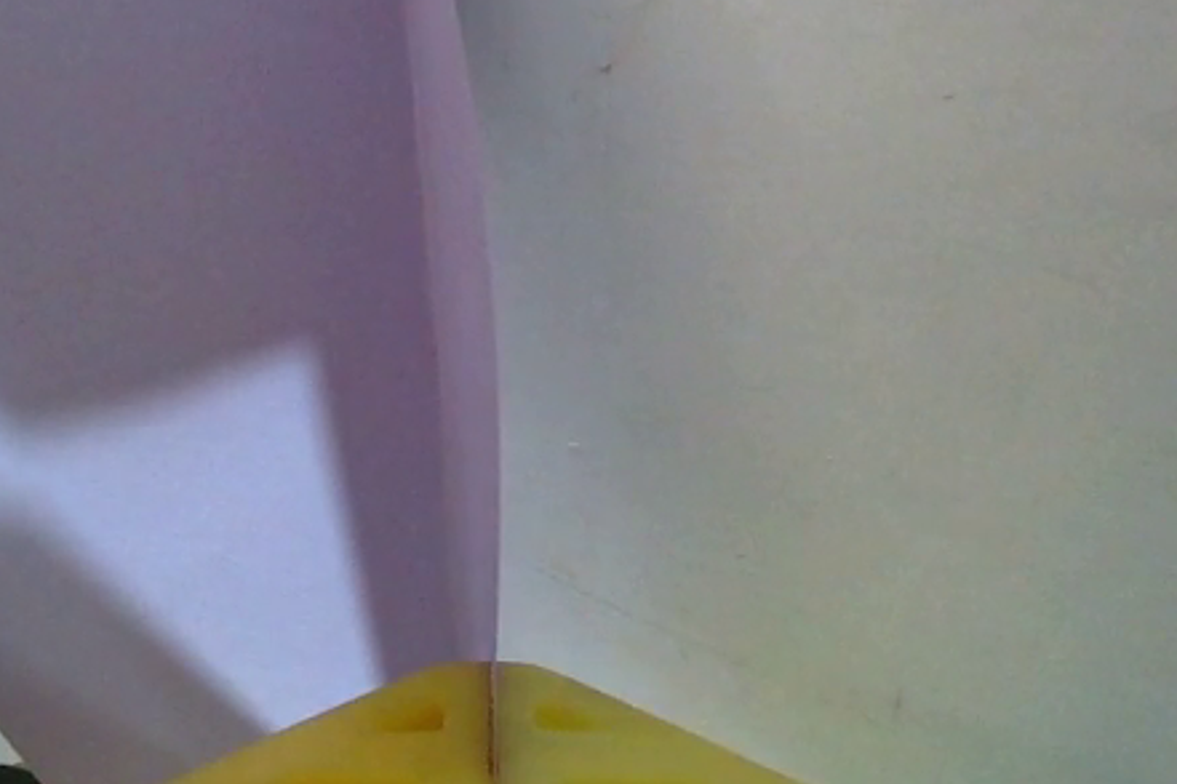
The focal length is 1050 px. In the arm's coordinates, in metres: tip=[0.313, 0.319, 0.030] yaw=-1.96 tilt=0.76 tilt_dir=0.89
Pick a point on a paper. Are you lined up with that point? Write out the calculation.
Paper: pixel (161, 289)
Spot straight below the gripper: (606, 640)
Gap right in the picture ~ -0.037 m
Gap up in the picture ~ 0.035 m
Picture right, in the arm's axes = (cos(yaw), sin(yaw)) = (cos(-1.96), sin(-1.96)) = (-0.379, -0.925)
Picture up, in the arm's axes = (-sin(yaw), cos(yaw)) = (0.925, -0.379)
Move = gap right * picture right + gap up * picture up = -0.037 * (-0.379, -0.925) + 0.035 * (0.925, -0.379) = (0.046, 0.021) m
New position = tip + move = (0.313, 0.319) + (0.046, 0.021) = (0.359, 0.340) m
Distance to move = sqrt(0.046**2 + 0.021**2) = 0.051 m
Lined up (within 0.02 m)? 0.051 >= 0.02, so no
